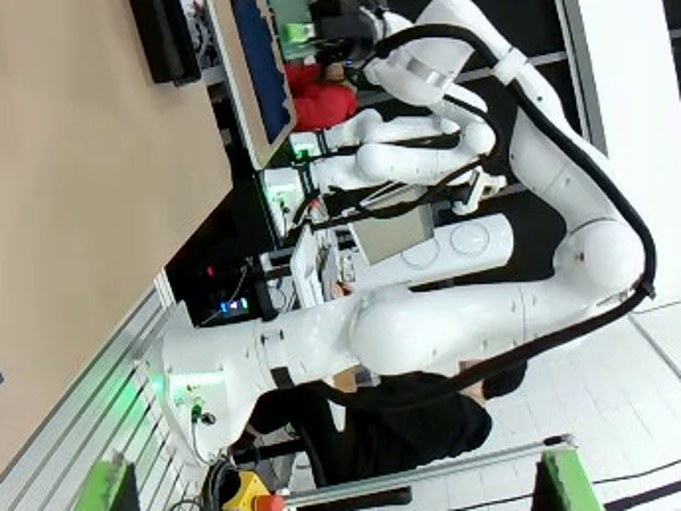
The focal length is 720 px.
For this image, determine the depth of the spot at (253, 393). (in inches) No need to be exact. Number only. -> 41
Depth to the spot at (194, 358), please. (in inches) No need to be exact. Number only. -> 40
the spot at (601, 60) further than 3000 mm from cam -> yes
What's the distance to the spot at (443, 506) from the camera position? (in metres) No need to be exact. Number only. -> 3.55
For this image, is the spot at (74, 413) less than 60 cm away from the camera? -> no
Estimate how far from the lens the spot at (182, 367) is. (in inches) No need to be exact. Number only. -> 40
